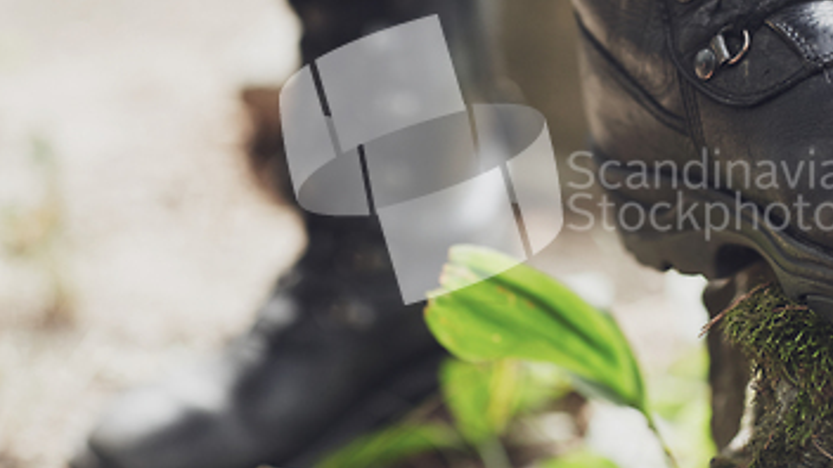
Input: Work out how far the green leaf at x=531, y=322 is from the camera's viewpoint. I need it in centimeters.
Output: Depth: 61.8 centimetres.
Input: i need the depth for point x=789, y=187
I need it in centimeters.
Output: 53.3 centimetres or so.
Input: Along the viewing direction, how far away is point x=810, y=308 in centimeters?
Output: Its depth is about 53.5 centimetres.
Input: What distance is there between point x=789, y=187 and the green leaf at x=531, y=322 in centimeters?
Output: Close to 16.2 centimetres.
Input: How far back from the lens is point x=424, y=133 in centimeters?
Output: Roughly 84.0 centimetres from the viewpoint.
Input: Estimate depth: point x=389, y=249. I need it in centimeters.
Output: 86.9 centimetres from the camera.
